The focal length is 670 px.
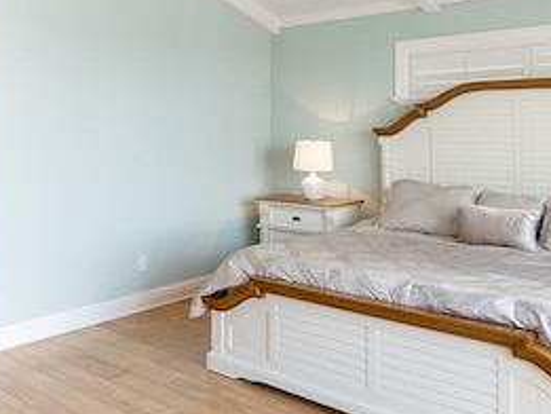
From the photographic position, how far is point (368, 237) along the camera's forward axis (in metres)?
4.37

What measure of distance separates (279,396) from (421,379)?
2.50 feet

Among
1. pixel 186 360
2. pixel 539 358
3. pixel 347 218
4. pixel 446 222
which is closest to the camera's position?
pixel 539 358

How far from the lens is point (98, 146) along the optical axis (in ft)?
14.7

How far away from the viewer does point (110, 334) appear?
14.1 feet

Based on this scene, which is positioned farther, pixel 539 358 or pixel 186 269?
pixel 186 269

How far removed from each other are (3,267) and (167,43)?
2157mm

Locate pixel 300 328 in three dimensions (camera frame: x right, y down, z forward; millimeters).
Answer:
(106, 604, 3420)

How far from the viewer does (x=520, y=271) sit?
138 inches

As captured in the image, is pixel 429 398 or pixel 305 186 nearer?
pixel 429 398

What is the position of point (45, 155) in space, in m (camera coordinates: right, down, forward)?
(-1.49, -0.33, 4.11)

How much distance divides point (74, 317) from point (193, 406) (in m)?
1.47

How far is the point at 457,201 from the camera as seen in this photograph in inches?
183

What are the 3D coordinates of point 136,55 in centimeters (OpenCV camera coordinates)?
(-102, -110, 476)

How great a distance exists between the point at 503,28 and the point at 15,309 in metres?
3.85

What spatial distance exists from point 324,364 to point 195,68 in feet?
9.32

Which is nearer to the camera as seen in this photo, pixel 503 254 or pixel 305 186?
pixel 503 254

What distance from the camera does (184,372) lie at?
371cm

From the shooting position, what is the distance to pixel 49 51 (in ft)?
13.5

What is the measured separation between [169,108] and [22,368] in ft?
7.61

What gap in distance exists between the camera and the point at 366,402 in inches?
127

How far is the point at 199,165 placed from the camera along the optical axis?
5.39 meters

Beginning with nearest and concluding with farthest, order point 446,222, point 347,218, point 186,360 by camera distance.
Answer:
point 186,360 → point 446,222 → point 347,218
